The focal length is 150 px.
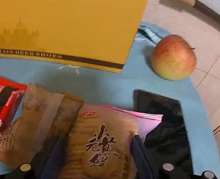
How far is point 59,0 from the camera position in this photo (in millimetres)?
140

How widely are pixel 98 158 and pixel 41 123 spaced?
0.182 ft

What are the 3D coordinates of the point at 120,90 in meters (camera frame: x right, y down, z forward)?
(0.014, 0.002, 0.200)

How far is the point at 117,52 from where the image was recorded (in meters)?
0.197

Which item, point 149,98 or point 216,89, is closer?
point 149,98

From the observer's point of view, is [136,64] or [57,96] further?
[136,64]

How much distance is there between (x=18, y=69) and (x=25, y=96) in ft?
0.250

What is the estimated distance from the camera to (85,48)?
0.192m

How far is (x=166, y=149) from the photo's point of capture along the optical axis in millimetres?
139

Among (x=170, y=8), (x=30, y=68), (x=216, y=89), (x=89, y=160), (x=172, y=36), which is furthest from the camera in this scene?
(x=216, y=89)

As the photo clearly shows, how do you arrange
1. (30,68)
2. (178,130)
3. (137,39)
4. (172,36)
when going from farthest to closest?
1. (137,39)
2. (172,36)
3. (30,68)
4. (178,130)

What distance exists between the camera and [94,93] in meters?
0.186

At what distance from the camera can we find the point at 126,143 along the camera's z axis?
10.5 cm

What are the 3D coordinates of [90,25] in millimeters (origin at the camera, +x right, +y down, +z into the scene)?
(-23, -78, 166)

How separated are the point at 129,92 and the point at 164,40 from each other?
0.105 metres

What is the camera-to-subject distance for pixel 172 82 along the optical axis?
0.248 m

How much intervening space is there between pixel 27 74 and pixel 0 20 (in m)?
0.090

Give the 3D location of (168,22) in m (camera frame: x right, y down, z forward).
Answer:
(0.191, -0.217, 0.415)

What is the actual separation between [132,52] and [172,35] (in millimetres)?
89

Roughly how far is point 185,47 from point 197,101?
9.5cm

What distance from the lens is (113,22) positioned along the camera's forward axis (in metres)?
0.165

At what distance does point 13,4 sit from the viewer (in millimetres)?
132

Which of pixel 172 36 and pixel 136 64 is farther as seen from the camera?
pixel 136 64
